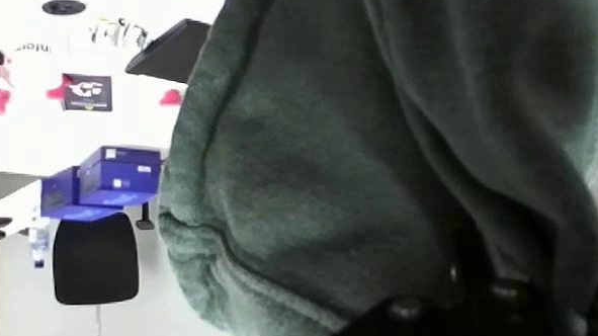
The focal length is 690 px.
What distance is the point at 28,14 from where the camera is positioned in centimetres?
123.5

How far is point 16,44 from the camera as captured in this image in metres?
1.339

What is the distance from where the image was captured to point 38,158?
6.733ft

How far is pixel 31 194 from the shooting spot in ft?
7.779

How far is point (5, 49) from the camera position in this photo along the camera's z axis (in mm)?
1358

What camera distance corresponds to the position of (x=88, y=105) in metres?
1.663

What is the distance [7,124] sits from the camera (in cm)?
175.4

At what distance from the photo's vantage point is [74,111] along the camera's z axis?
1702 mm

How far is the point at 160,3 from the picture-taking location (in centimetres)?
122.7
